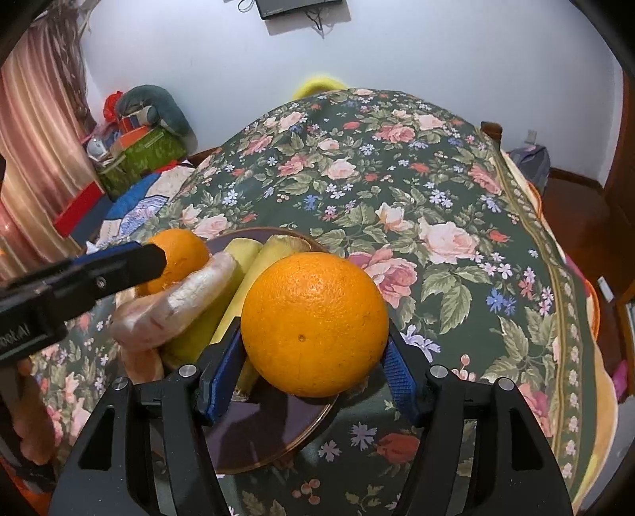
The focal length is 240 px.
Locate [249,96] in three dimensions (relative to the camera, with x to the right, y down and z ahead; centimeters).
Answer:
(-34.2, -94.2, 112.3)

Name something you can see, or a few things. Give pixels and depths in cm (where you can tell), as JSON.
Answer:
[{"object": "bananas", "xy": [238, 262]}, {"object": "big orange", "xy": [313, 321], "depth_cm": 8.7}, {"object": "pomelo segment", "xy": [178, 301], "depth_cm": 11.8}]

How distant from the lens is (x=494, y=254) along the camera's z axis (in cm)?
16.1

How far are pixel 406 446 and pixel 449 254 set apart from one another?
143 mm

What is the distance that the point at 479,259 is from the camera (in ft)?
0.527

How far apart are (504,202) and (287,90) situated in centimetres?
126.7

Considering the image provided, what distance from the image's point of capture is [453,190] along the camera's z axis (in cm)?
22.4

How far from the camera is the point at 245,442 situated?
0.342 ft

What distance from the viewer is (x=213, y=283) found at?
0.133 meters

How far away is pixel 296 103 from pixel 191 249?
0.432 meters

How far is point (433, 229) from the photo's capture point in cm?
19.7

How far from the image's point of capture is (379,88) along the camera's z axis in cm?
98.2

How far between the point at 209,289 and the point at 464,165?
0.321m

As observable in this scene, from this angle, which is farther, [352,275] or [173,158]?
[173,158]

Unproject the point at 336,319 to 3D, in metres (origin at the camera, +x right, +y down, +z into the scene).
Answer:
(0.010, 0.020, 0.087)

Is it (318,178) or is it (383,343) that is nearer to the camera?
(383,343)

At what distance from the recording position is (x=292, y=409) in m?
0.113

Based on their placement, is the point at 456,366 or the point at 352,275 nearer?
the point at 352,275
